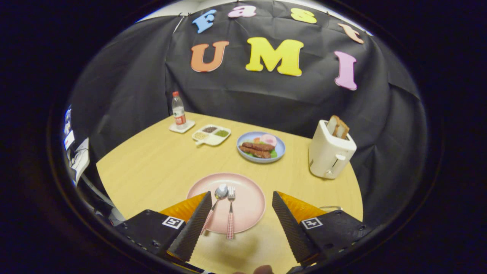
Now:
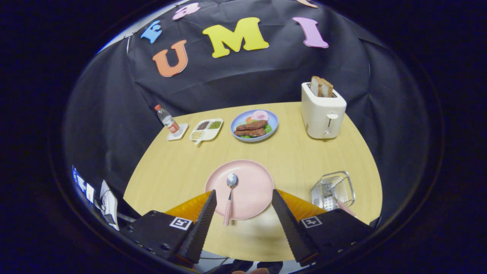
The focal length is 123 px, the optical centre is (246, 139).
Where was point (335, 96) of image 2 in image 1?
[348, 139]
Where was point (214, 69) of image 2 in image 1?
[242, 80]
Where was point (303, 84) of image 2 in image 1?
[321, 121]
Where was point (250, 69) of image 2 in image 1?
[276, 93]
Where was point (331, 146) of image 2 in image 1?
[328, 186]
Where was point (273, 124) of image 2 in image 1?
[279, 151]
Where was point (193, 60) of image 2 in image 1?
[226, 65]
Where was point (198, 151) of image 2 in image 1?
[195, 151]
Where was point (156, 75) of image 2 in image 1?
[186, 65]
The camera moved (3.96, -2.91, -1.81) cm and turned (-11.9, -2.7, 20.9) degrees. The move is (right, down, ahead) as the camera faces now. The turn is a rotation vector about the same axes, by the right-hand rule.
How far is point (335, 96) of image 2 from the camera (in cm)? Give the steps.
Same point in image 1: (348, 139)
Lens distortion: too large to triangulate
Estimated depth: about 30.6 cm
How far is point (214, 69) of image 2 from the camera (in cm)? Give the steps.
Same point in image 1: (242, 80)
Lens distortion: too large to triangulate
Estimated depth: about 60.7 cm
